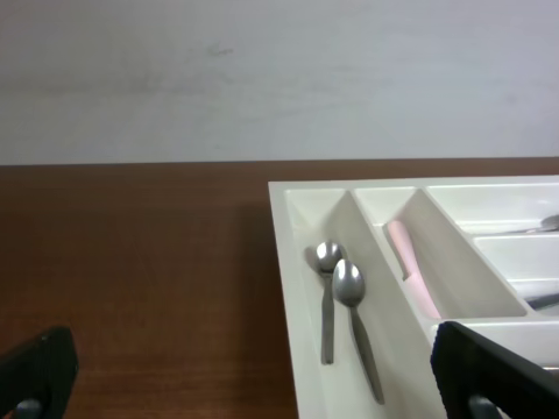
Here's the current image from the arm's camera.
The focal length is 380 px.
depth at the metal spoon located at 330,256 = 37 centimeters
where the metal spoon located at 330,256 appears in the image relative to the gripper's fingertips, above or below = above
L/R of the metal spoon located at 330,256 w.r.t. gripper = right
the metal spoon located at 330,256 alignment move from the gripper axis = right by 7 centimeters / down by 13 centimeters
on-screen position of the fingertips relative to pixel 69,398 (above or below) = above
